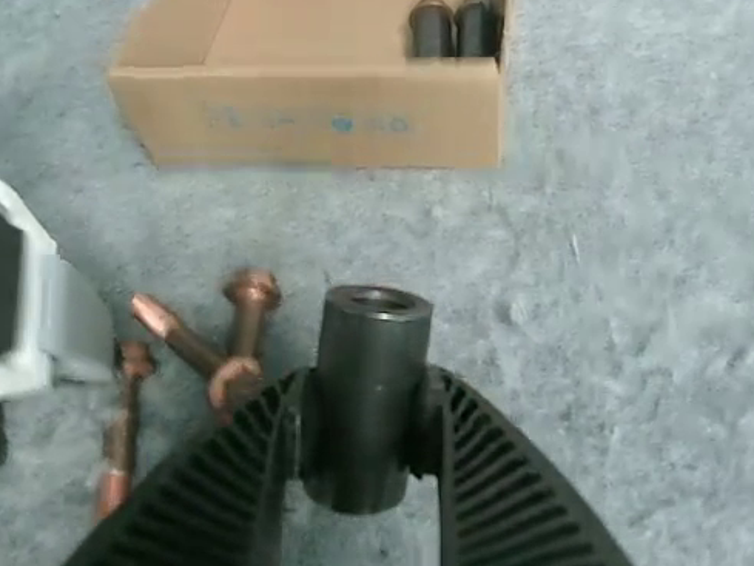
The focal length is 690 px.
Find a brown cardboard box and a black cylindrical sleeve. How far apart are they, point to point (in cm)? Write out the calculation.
Brown cardboard box: at (318, 117), depth ~ 26.5 cm
Black cylindrical sleeve: at (367, 377), depth ~ 11.6 cm
Gap in the image plane ~ 7.7 cm
Depth gap = 26.5 - 11.6 = 14.9 cm
Distance = sqrt(gap in the image plane**2 + depth gap**2) = sqrt(7.7**2 + 14.9**2) = 16.8 cm
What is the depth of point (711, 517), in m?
0.193
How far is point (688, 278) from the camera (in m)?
0.238
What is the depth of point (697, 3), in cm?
31.8
